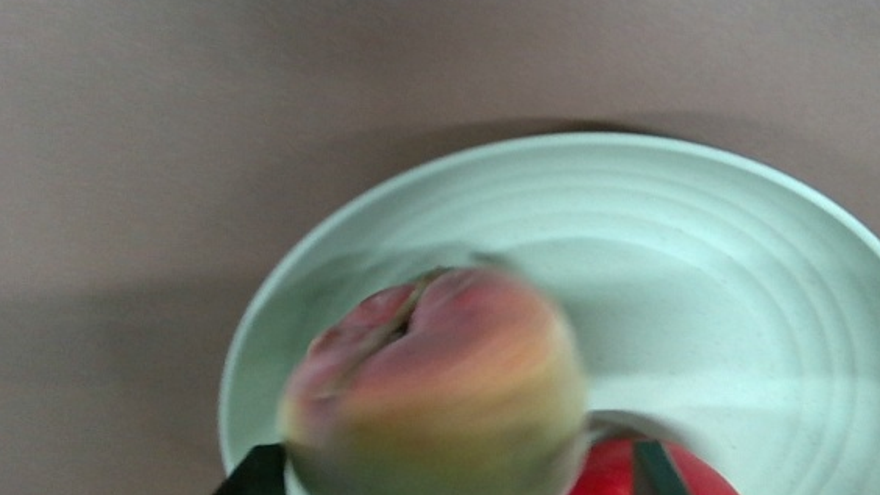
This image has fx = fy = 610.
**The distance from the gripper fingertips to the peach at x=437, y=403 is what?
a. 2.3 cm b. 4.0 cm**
b

